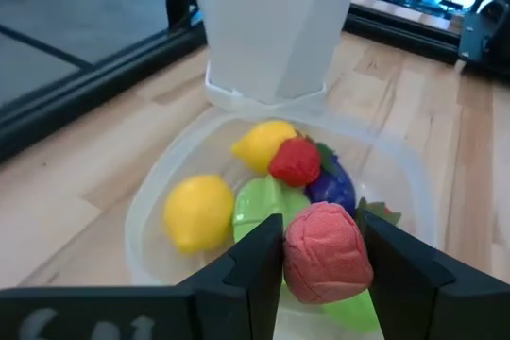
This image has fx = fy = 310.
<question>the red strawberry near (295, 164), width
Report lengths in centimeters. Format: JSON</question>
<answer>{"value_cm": 2.9}</answer>
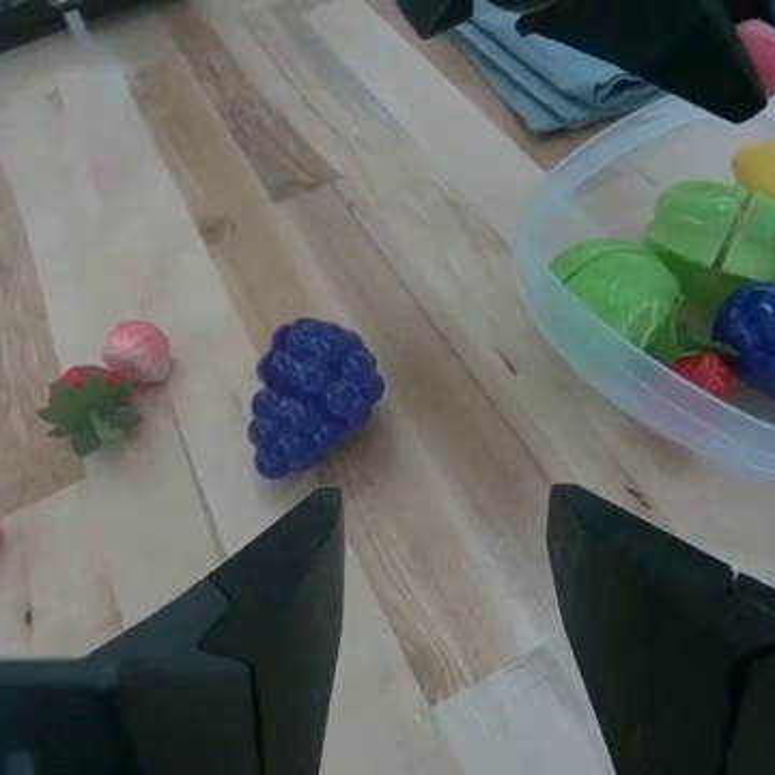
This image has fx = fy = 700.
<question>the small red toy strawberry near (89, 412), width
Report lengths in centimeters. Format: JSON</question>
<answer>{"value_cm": 3.6}</answer>
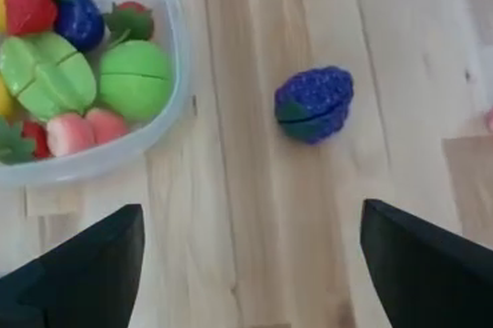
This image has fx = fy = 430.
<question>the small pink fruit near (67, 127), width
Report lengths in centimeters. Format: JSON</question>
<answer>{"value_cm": 2.6}</answer>
